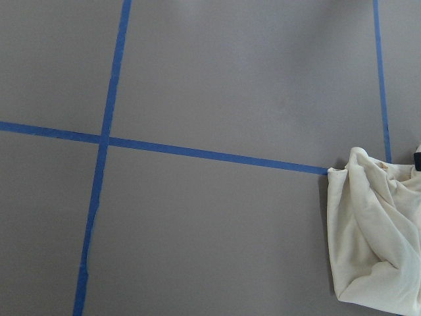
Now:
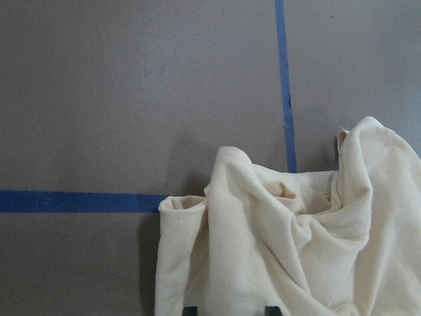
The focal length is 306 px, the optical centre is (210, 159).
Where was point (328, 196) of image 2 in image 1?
[409, 176]
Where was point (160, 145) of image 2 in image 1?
[325, 148]
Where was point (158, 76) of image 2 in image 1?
[323, 119]
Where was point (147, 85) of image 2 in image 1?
[318, 123]
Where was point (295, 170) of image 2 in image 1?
[391, 163]
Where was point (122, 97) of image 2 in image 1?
[310, 128]
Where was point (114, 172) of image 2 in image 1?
[309, 157]
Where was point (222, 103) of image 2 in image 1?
[351, 129]
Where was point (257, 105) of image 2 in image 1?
[369, 130]
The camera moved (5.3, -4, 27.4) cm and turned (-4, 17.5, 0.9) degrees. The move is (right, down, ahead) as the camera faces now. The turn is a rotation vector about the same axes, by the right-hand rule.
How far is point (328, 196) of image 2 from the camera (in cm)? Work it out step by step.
Match in image 1: (409, 176)
Lens distortion: small
With the camera's turn undone = (409, 176) rotated by (4, -17.5, -0.9) degrees = (295, 152)
Parallax in y = 152 - 196 = -44 px
Pixels from centre = 152 - 159 = -7 px
Depth = (focal length * move down - pixels from centre * move ahead) / parallax = (306 * (-4) - (-7) * 27.4) / (-44) = (-1224 - (-191.8)) / (-44) = -1032.2 / (-44) = 23.5 cm
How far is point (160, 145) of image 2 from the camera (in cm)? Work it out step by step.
Match in image 1: (325, 148)
Lens distortion: small
With the camera's turn undone = (325, 148) rotated by (4, -17.5, -0.9) degrees = (226, 127)
Parallax in x = 226 - 160 = 66 px
Pixels from centre = 226 - 210 = 16 px
Depth = (focal length * move right - pixels from centre * move ahead) / parallax = (306 * 5.3 - 16 * 27.4) / 66 = (1621.8 - 438.4) / 66 = 1183.4 / 66 = 17.9 cm
